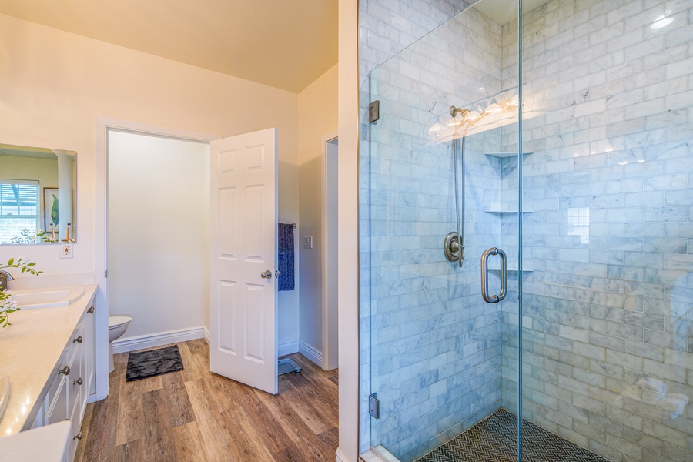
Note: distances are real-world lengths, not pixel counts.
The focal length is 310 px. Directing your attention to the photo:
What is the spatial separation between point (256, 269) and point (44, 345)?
139cm

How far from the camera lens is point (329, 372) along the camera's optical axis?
9.10ft

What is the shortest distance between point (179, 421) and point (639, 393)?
2.64 m

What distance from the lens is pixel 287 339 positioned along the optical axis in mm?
3158

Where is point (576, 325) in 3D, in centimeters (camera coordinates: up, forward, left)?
(-54, 177, -132)

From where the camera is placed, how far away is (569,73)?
1789mm

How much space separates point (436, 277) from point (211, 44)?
2.42 meters

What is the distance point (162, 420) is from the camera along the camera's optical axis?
2.04 metres

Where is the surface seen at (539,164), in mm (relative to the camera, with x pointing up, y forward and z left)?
(382, 1772, -1107)

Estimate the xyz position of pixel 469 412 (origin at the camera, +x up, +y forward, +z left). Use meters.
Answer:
(-1.00, 1.71, -0.68)

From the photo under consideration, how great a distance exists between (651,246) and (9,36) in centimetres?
405

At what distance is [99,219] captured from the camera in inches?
91.7

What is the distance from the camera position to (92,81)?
7.63 feet

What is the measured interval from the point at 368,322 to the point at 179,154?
303cm

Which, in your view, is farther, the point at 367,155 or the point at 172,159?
the point at 172,159

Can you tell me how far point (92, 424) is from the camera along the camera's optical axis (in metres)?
1.98

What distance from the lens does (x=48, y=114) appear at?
2.18 m

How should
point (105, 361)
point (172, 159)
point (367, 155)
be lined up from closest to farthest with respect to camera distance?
point (367, 155) → point (105, 361) → point (172, 159)

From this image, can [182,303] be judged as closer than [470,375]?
No

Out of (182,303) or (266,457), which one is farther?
(182,303)

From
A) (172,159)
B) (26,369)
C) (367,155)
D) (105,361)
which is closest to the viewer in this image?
(26,369)

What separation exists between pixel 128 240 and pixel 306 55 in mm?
2579

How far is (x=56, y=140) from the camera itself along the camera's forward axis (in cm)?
221
